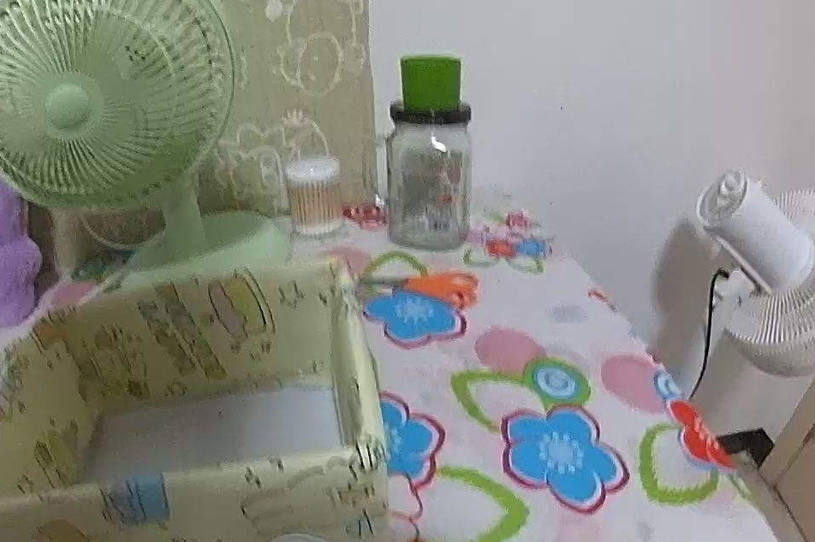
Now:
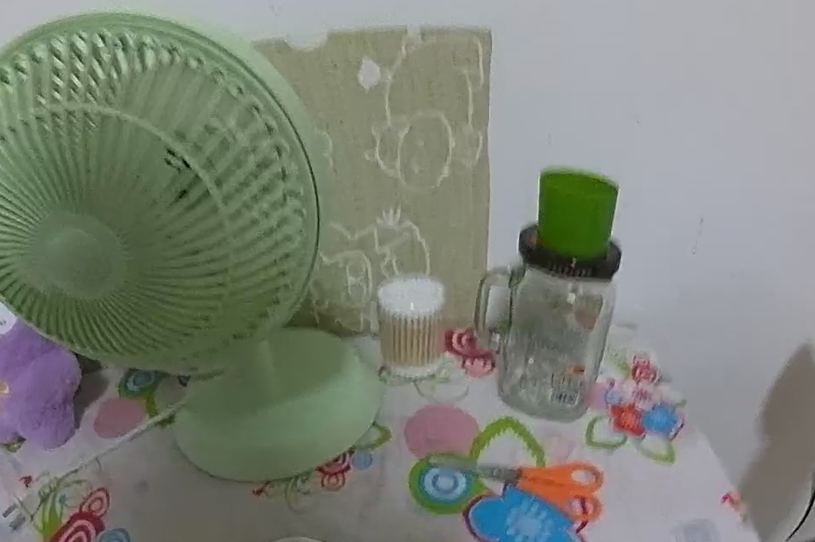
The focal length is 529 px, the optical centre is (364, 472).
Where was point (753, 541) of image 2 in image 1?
[622, 321]
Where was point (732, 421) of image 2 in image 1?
[624, 292]
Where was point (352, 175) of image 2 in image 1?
[262, 85]
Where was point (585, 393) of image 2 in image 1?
[460, 230]
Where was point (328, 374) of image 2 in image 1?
[247, 232]
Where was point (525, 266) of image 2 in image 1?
[396, 127]
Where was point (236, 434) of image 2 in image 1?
[173, 278]
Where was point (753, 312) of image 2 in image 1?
[625, 186]
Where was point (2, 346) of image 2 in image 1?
out of view
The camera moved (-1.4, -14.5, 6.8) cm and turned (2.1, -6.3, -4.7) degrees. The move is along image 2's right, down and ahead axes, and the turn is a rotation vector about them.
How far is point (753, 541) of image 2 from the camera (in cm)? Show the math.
Match in image 1: (622, 321)
Lens distortion: too large to triangulate
Depth by eye ≈ 30.6 cm
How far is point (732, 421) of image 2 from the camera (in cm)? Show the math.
Match in image 1: (624, 292)
Lens distortion: too large to triangulate
Depth by eye ≈ 61.2 cm
